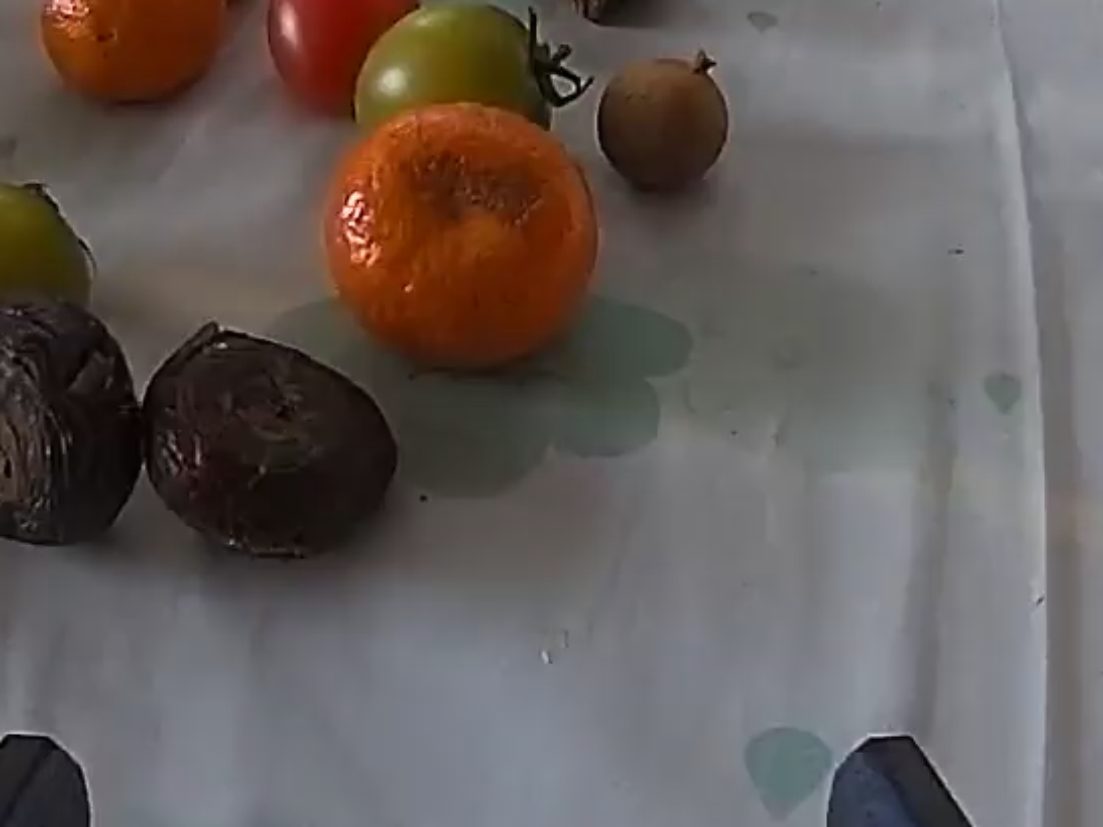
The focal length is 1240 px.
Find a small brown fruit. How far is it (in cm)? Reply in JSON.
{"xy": [660, 117], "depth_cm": 21.5}
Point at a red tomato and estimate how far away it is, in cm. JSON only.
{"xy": [335, 9], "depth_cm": 23.4}
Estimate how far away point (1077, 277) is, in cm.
20.8
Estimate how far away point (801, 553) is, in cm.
17.8
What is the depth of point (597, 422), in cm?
19.7
